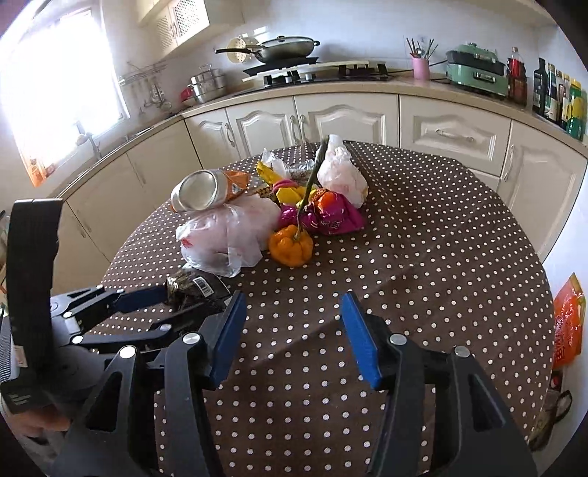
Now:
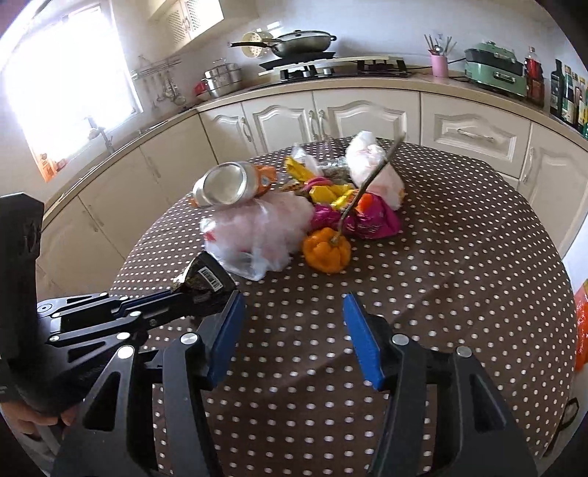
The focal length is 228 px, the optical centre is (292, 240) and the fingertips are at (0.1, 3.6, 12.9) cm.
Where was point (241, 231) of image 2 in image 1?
[214, 233]
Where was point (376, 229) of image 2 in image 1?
[338, 225]
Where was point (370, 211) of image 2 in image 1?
[331, 209]
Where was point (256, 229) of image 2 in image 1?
[228, 231]
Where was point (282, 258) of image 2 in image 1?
[255, 255]
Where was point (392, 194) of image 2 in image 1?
[354, 192]
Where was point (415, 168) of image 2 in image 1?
[384, 169]
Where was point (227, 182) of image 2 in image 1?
[200, 189]
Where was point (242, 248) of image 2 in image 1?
[216, 249]
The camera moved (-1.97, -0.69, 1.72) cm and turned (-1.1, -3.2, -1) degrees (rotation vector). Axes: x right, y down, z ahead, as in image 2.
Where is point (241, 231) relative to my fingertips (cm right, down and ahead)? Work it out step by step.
Match in image 1: (214, 233)
Lens distortion: too large to triangulate
Estimated depth ≈ 19.0 cm
Right of the camera ≈ -4.4 cm
Down from the camera ≈ -0.8 cm
Offset = (right, down, depth) - fingertips = (-4.4, -0.8, 19.0) - (0.1, 3.6, 12.9) = (-4.5, -4.4, 6.1) cm
Between the fingers? no
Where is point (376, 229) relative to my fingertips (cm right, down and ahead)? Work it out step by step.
Match in image 1: (338, 225)
Lens distortion: too large to triangulate
Estimated depth ≈ 19.4 cm
Right of the camera ≈ 7.5 cm
Down from the camera ≈ -1.0 cm
Offset = (right, down, depth) - fingertips = (7.5, -1.0, 19.4) - (0.1, 3.6, 12.9) = (7.4, -4.6, 6.5) cm
Between the fingers? no
